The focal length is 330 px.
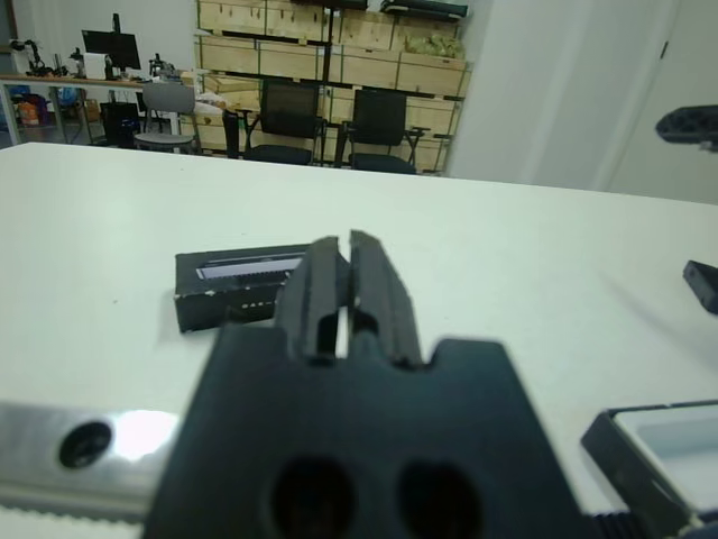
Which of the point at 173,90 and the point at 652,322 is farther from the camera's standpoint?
the point at 173,90

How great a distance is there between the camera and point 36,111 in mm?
3798

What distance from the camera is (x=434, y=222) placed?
0.401m

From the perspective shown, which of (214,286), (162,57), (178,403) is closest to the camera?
(178,403)

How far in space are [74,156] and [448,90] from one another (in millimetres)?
2418

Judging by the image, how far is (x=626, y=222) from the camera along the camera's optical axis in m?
0.492

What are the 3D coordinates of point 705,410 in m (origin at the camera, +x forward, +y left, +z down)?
(0.143, -0.167, 0.064)

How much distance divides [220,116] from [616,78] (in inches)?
102.27

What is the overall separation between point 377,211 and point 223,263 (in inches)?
9.79

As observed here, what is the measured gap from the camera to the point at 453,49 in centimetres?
236.3

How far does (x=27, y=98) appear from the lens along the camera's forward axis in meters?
3.766

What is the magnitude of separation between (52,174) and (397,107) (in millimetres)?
2186

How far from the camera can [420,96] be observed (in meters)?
2.331

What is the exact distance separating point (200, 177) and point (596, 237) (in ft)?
1.734

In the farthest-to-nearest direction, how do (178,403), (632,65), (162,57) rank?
1. (162,57)
2. (632,65)
3. (178,403)

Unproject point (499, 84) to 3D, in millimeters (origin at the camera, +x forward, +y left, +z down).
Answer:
(2160, -1051, -1220)

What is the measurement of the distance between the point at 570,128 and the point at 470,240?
250.4 cm

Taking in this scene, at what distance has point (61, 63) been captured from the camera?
2.870 meters

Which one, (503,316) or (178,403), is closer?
(178,403)

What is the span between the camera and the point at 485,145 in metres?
2.318

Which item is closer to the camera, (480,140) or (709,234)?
(709,234)

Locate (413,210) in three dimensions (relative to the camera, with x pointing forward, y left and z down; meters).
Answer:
(0.431, -0.097, -0.079)

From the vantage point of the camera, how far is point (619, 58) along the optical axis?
6.593ft
